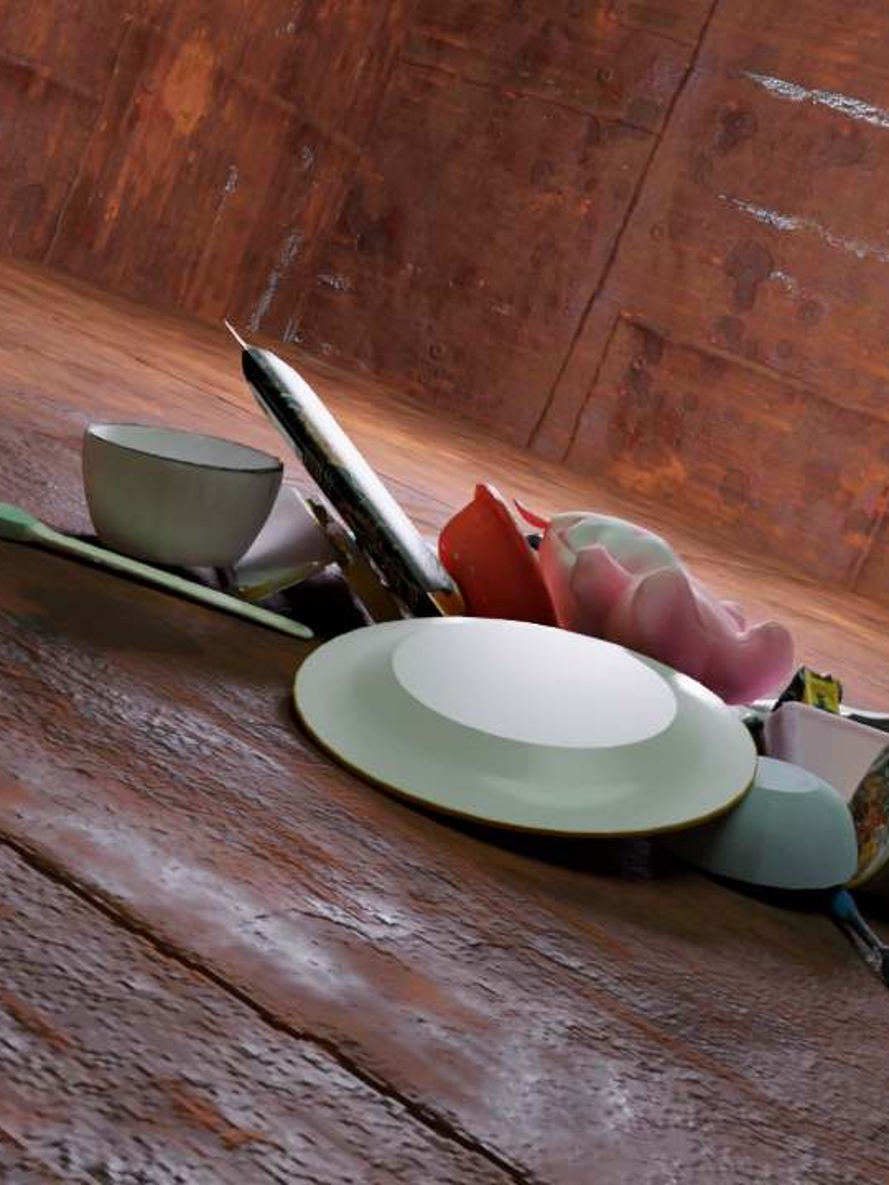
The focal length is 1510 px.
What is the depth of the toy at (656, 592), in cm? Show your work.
Edges: (516, 511), (793, 640)
Actual span ≈ 19.6 cm
Apparent span = sqrt((793 - 516)^2 + (640 - 511)^2) = 306 px
Distance from the camera = focal length * actual span / apparent span = 1510 * 19.6 / 306 = 96.7 cm
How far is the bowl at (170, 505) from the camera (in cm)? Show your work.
Edges: (82, 487), (281, 487)
Actual span ≈ 11.9 cm
Apparent span = 281 - 82 = 199 px
Distance from the camera = focal length * actual span / apparent span = 1510 * 11.9 / 199 = 90.3 cm
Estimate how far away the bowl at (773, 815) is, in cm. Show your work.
Edges: (662, 841), (857, 842)
Actual span ≈ 9.8 cm
Apparent span = sqrt((857 - 662)^2 + (842 - 841)^2) = 195 px
Distance from the camera = focal length * actual span / apparent span = 1510 * 9.8 / 195 = 75.9 cm
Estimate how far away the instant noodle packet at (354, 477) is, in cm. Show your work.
Edges: (231, 326), (431, 616)
Actual span ≈ 21.7 cm
Apparent span = sqrt((431 - 231)^2 + (616 - 326)^2) = 352 px
Distance from the camera = focal length * actual span / apparent span = 1510 * 21.7 / 352 = 93.1 cm
